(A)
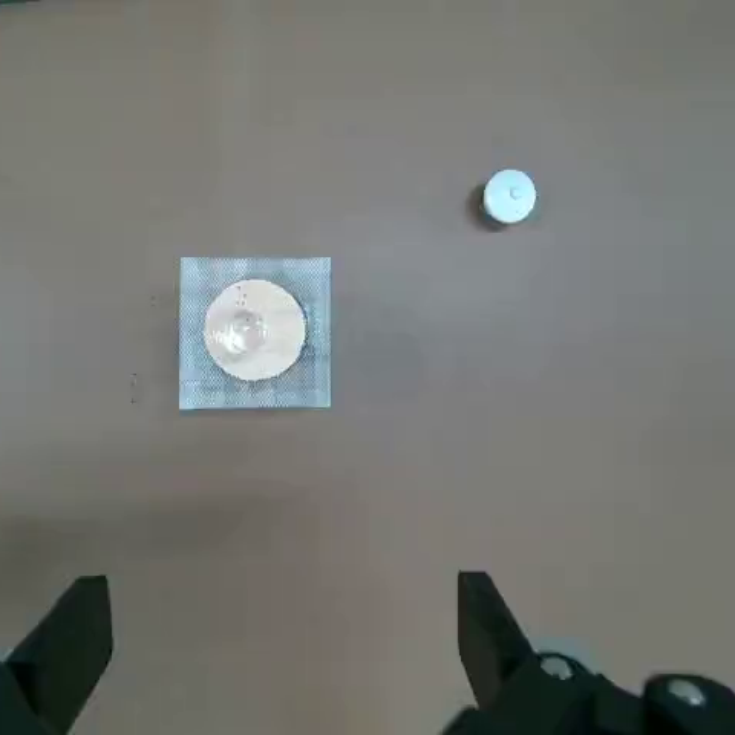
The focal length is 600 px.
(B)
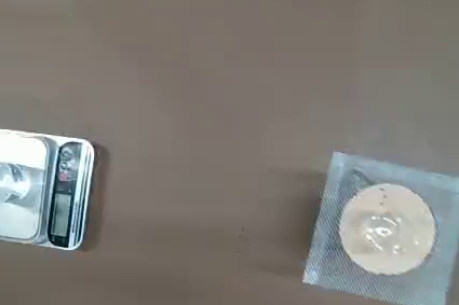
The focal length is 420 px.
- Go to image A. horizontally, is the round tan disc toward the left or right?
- Left.
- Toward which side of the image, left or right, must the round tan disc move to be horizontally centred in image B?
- Left.
